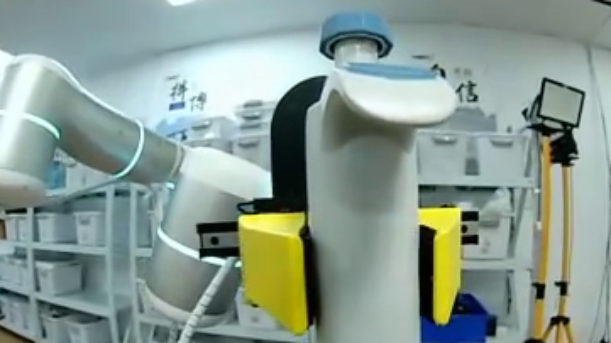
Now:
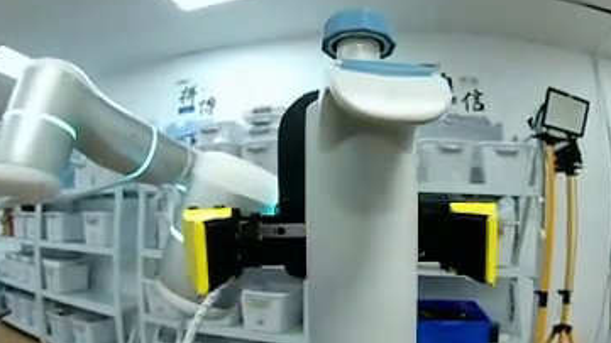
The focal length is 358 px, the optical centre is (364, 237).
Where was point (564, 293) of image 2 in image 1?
[561, 284]
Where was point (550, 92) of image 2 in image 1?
[546, 82]
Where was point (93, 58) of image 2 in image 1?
[82, 55]
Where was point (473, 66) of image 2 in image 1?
[466, 58]
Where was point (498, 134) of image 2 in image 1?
[492, 125]
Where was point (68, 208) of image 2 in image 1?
[60, 209]
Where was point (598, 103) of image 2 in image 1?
[593, 94]
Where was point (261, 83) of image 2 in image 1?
[252, 77]
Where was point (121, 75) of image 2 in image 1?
[111, 72]
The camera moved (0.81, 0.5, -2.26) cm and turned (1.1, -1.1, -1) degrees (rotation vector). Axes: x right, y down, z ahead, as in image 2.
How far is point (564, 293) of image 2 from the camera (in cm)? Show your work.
Match in image 1: (561, 284)
Lens distortion: too large to triangulate
Depth by eye ≈ 177.1 cm
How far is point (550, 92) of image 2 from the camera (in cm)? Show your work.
Match in image 1: (546, 82)
Lens distortion: too large to triangulate
Depth by eye ≈ 140.8 cm
